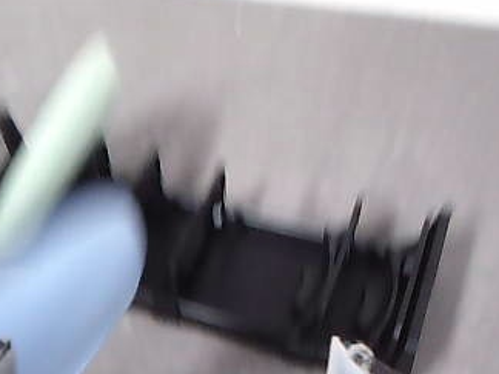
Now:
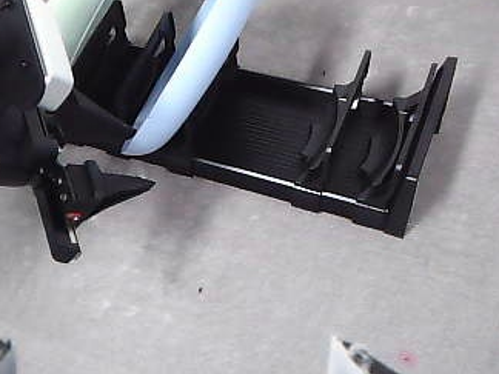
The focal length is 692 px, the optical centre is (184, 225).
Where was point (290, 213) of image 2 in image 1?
[283, 368]
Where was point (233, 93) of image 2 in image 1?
[222, 236]
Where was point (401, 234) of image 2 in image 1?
out of view
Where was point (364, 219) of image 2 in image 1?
out of view
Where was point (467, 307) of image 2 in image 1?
out of view
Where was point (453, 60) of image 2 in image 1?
[447, 216]
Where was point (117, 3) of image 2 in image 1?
[101, 147]
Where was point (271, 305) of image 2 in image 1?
out of view
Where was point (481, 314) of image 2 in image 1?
out of view
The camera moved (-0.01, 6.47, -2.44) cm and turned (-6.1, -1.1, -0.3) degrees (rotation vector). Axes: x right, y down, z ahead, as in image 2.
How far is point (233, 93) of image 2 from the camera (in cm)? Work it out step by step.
In image 1: (222, 236)
Lens distortion: small
With the camera's turn undone = (222, 236) rotated by (6.1, 1.1, 0.3) degrees = (236, 162)
Disparity in y = 162 − 93 = 69 px
Pixels from centre = 162 − 225 = -63 px
Depth = (focal length × move down − pixels from centre × move ahead) / disparity = (692 × 6.47 − (-63) × (-2.44)) / 69 = (4477.24 − 153.72) / 69 = 4323.52 / 69 = 62.7 cm
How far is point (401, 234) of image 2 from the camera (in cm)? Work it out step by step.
In image 1: out of view, so can't triangulate
Depth ≈ 53.8 cm
